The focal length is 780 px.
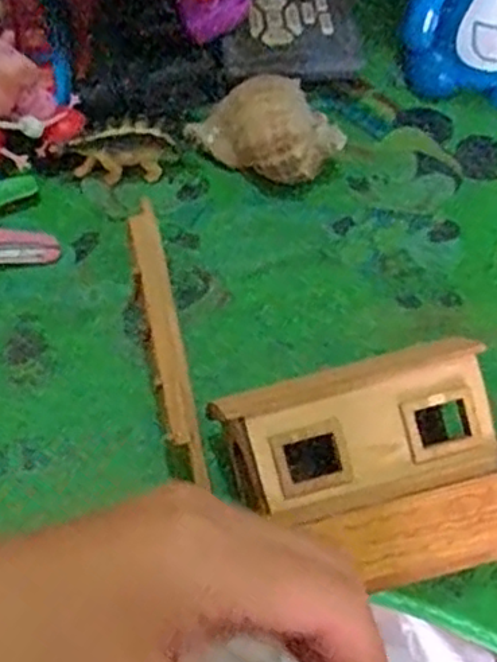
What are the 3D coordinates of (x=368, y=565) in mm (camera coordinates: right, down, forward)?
(45, 88, 290)

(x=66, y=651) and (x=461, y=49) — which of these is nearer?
(x=66, y=651)

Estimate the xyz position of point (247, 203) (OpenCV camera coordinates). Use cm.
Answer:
(-0.1, -6.8, 43.6)

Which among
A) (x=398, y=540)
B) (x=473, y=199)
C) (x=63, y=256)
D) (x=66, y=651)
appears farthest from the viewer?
(x=473, y=199)

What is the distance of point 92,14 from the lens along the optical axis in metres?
0.458

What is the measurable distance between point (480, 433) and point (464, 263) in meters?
0.151

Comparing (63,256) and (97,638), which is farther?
(63,256)

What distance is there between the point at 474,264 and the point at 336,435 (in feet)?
0.591

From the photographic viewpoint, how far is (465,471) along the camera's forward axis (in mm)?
303

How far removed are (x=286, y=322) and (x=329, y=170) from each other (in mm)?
94

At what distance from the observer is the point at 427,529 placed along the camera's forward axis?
0.297 metres

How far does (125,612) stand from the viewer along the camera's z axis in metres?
0.168

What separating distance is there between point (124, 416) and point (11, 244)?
10.7 centimetres

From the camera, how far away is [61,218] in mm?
418

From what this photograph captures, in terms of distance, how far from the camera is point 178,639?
0.171 metres

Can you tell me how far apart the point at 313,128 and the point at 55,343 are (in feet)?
0.568

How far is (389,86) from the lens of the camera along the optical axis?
18.89 inches

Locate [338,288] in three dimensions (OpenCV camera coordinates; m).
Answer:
(0.047, -0.022, 0.423)

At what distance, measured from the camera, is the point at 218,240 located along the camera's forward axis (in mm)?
427

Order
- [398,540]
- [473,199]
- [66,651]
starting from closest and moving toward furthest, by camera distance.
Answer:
1. [66,651]
2. [398,540]
3. [473,199]

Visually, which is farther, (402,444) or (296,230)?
(296,230)

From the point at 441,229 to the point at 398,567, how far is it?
21.4 centimetres

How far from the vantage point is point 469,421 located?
0.309 m
